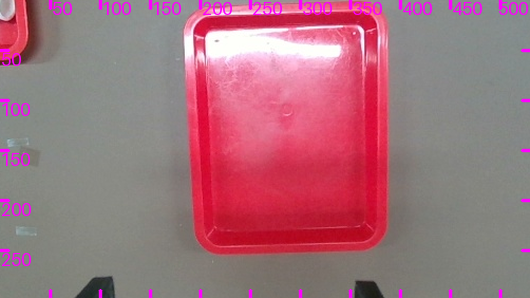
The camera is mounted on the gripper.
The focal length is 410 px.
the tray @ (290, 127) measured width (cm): 26.4
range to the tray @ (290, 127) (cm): 56.7
